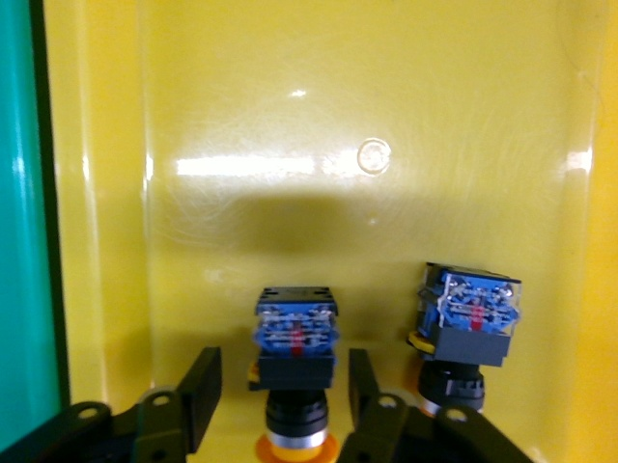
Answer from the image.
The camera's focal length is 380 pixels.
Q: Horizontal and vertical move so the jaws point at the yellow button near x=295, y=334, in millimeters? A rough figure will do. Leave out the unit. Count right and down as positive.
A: 4, -17
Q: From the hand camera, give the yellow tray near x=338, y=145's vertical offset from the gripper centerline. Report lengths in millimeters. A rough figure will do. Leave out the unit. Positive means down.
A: -99
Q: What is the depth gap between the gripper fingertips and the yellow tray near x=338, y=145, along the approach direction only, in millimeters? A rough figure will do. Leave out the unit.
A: 25
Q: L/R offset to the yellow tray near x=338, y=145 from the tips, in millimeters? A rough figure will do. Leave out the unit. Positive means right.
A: 24
